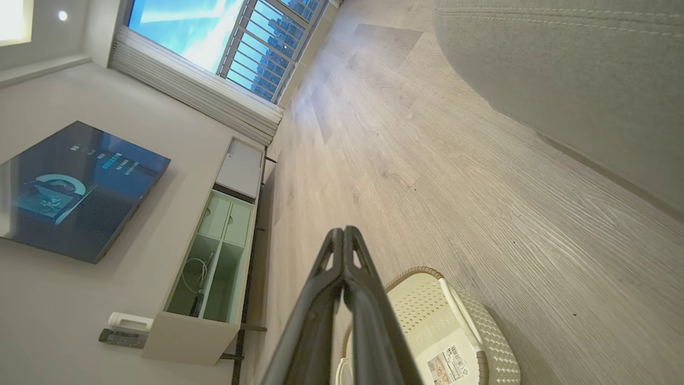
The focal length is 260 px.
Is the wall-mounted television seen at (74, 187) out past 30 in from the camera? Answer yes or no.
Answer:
Yes.
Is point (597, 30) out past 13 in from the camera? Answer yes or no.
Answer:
No.
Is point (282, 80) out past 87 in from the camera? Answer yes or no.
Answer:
Yes.
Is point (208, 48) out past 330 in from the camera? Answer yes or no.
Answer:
No.
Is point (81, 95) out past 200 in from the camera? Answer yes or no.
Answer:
No.
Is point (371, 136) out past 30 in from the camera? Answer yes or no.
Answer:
Yes.
